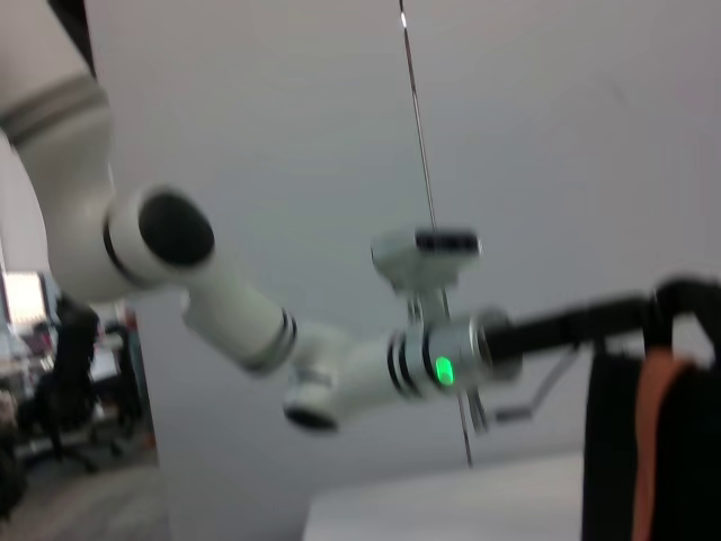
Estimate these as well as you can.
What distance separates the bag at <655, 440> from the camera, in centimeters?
31.5 cm

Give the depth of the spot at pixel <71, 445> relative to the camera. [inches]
150.2 in

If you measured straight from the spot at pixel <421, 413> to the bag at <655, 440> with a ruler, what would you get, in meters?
0.540 m

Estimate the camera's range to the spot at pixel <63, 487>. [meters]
3.240 m

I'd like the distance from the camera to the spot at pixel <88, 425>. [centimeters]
389.9 cm

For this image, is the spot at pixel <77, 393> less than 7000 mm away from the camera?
yes

